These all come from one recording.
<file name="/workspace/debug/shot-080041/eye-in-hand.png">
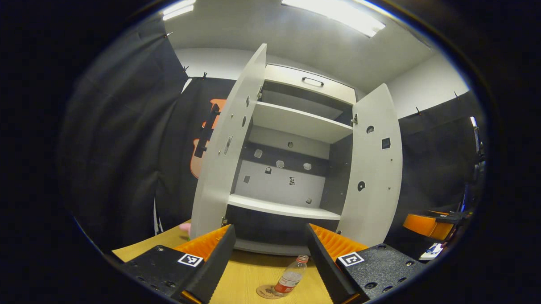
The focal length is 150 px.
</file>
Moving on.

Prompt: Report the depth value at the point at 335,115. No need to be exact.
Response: Approx. 30 inches.

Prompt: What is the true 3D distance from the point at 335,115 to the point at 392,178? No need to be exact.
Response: Approx. 23 inches.

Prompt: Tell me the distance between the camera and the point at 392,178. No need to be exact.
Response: Approx. 11 inches.

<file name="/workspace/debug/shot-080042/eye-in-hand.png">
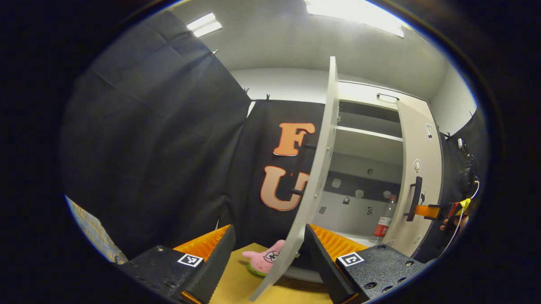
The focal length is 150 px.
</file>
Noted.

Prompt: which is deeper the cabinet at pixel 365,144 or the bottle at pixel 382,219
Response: The cabinet.

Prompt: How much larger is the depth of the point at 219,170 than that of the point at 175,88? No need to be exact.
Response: Approx. 14 inches.

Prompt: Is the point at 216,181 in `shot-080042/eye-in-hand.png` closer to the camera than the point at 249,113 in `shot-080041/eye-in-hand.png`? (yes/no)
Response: No.

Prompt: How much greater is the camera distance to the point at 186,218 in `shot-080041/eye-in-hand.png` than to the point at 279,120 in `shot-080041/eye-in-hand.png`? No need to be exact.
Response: Approx. 7 inches.

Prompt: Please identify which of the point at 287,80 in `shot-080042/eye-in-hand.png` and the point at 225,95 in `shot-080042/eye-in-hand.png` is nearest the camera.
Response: The point at 225,95 in `shot-080042/eye-in-hand.png`.

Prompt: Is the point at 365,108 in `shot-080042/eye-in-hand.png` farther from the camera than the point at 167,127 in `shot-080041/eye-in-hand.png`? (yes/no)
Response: No.

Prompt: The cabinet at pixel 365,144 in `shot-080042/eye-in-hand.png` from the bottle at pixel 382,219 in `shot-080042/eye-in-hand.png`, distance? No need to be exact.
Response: Approx. 14 inches.

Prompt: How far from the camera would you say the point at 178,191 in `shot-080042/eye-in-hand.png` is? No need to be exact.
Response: Approx. 24 inches.

